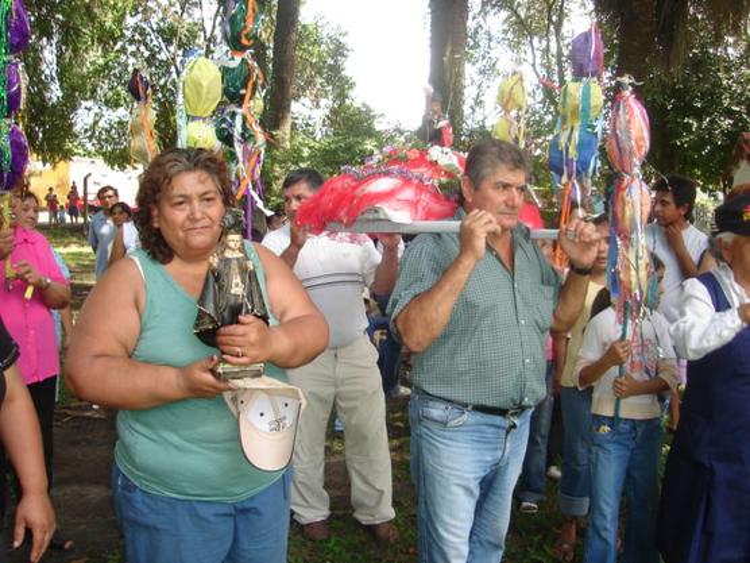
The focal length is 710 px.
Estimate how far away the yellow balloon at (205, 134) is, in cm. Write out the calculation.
Edges: (186, 143), (220, 143)
True size ≈ 14.0 cm
Size in the image = 220 − 186 = 34 px
Distance = focal length × true size / size in the image = 710 × 14.0 / 34 = 292.4 cm
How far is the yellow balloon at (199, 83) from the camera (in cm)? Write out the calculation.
Edges: (201, 56), (201, 118)
True size ≈ 25.0 cm
Size in the image = 118 − 56 = 62 px
Distance = focal length × true size / size in the image = 710 × 25.0 / 62 = 286.3 cm
